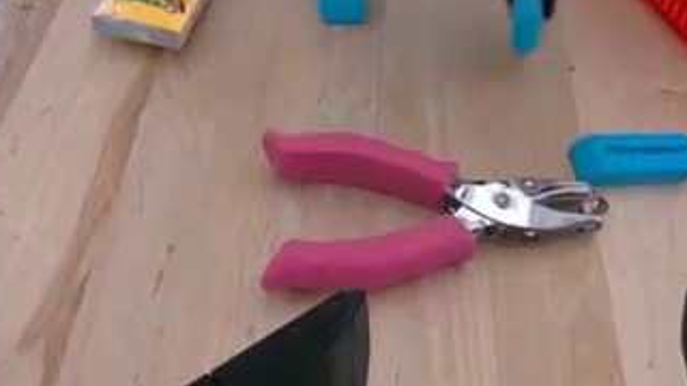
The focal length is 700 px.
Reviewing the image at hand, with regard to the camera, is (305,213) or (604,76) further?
(604,76)

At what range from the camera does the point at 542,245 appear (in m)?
0.266

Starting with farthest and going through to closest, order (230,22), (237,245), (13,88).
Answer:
(230,22)
(13,88)
(237,245)

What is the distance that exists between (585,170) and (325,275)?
0.123 meters

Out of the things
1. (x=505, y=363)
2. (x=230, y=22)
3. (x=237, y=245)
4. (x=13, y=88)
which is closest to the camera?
(x=505, y=363)

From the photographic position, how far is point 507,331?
24.2 cm

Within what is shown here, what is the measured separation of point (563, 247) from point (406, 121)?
0.086 m

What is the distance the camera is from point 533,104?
12.33 inches

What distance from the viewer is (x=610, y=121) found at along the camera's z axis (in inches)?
12.24

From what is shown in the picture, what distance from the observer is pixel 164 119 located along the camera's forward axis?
289 mm

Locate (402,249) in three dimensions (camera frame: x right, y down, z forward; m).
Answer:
(0.021, 0.020, 0.242)

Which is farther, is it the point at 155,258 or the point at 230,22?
the point at 230,22

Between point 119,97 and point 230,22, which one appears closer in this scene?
point 119,97

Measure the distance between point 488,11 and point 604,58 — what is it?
2.51 inches

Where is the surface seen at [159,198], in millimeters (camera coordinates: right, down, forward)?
(-65, 2, 267)

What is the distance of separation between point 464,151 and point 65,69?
16.4 centimetres

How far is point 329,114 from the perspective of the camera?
29.8 centimetres

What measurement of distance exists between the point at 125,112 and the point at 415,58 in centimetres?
12.6

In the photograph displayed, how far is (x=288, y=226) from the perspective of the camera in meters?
0.263

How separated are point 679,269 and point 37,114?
0.257 m

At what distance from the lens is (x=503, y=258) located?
26.1cm

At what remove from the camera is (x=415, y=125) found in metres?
0.298

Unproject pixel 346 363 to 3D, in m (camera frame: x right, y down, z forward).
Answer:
(0.001, 0.022, 0.091)
